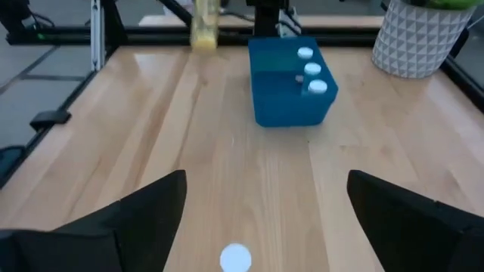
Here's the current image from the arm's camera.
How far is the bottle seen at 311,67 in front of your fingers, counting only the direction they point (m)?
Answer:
About 0.317 m, forward only.
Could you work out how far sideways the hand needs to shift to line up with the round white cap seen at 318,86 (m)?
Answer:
0.100 m right.
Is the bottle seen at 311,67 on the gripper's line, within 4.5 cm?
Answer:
no
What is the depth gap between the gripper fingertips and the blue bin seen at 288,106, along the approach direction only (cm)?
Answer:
25.5 cm from the fingertips.
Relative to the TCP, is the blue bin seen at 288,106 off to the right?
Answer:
yes
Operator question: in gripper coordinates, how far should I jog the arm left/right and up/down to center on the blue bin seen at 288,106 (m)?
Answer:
Shift 0.055 m right and 0.028 m down.
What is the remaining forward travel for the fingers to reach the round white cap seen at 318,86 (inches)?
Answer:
Estimated 10.6 in.
